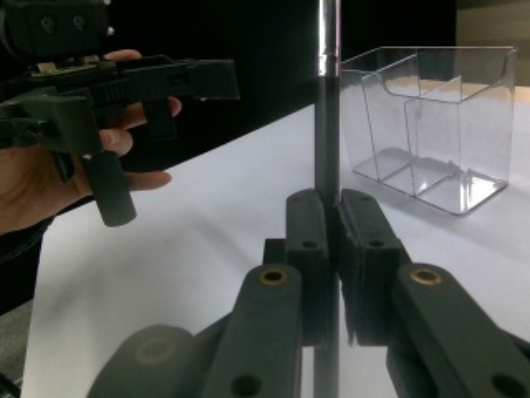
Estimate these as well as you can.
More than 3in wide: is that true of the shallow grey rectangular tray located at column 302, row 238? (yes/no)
I can't spot any shallow grey rectangular tray.
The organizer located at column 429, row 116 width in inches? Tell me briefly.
Something like 4.9in.
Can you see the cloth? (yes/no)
No.
